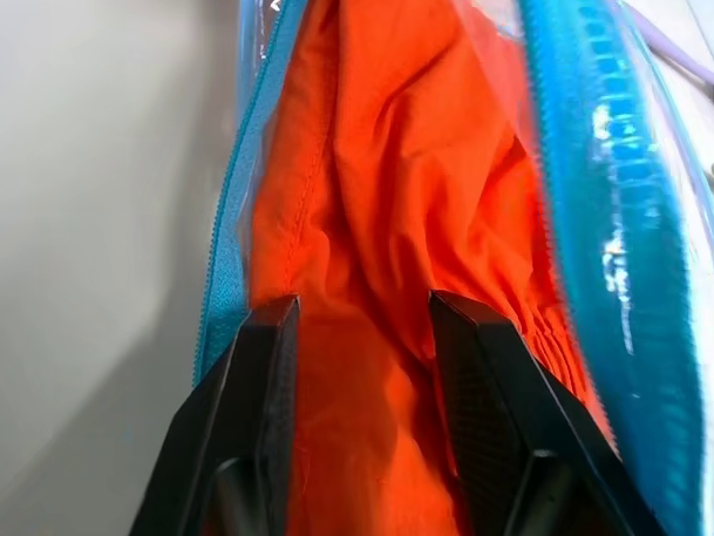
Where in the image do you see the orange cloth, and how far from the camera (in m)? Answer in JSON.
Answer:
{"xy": [387, 199], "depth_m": 0.113}

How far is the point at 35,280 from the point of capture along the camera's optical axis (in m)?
0.10

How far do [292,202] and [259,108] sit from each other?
0.02 metres

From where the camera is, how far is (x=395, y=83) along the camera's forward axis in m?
0.12

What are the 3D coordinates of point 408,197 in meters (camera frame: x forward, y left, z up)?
(0.112, -0.012, 0.017)

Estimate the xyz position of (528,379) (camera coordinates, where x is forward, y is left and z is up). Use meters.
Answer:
(0.067, -0.025, -0.016)

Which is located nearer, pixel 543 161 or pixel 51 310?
pixel 543 161

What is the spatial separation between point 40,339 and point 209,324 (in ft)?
0.14

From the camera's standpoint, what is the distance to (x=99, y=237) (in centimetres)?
11.5

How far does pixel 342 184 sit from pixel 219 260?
0.110 feet

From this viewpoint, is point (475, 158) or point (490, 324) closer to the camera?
point (490, 324)

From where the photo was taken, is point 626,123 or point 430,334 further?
point 430,334

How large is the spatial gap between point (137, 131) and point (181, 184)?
0.066ft

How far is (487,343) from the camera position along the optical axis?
7.2 centimetres

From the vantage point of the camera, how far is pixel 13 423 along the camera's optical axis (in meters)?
0.09

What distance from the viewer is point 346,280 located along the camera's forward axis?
0.361 ft

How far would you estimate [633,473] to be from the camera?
0.203 feet

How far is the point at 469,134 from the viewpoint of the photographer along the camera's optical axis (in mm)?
125
